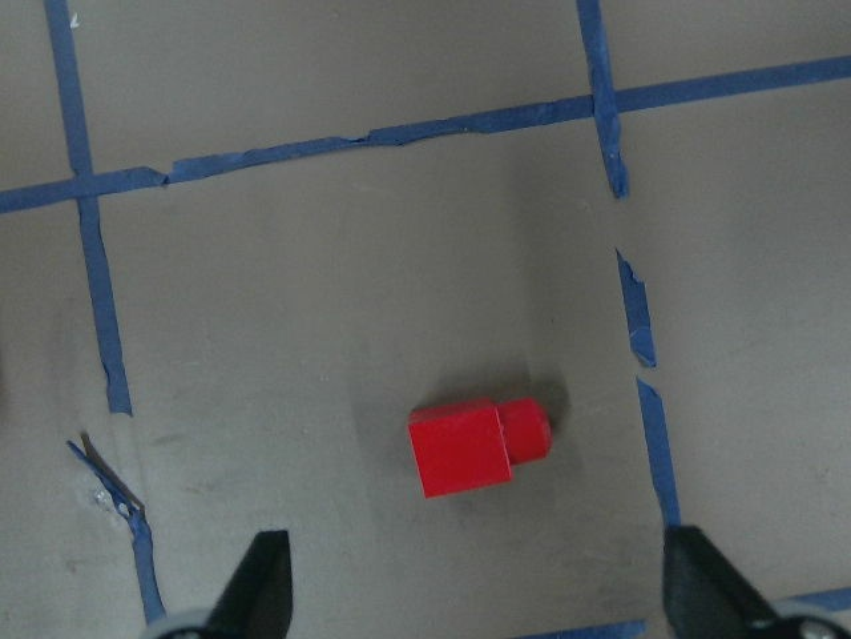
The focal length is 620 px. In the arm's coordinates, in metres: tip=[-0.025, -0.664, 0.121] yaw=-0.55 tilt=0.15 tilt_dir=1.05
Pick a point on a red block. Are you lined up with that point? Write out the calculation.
Red block: pixel (468, 445)
Spot straight below the gripper: (461, 476)
Offset right in the image ≈ 0.003 m
Offset up in the image ≈ 0.012 m
Image right, in the arm's axes = (cos(yaw), sin(yaw)) = (cos(-0.55), sin(-0.55)) = (0.853, -0.523)
Image up, in the arm's axes = (-sin(yaw), cos(yaw)) = (0.523, 0.853)
Move = offset right × image right + offset up × image up = 0.003 × (0.853, -0.523) + 0.012 × (0.523, 0.853) = (0.009, 0.009) m
New position = tip + move = (-0.025, -0.664) + (0.009, 0.009) = (-0.016, -0.655) m
Distance to move = √(0.009² + 0.009²) = 0.013 m
Lined up (within 0.02 m)? 0.013 < 0.02, so yes
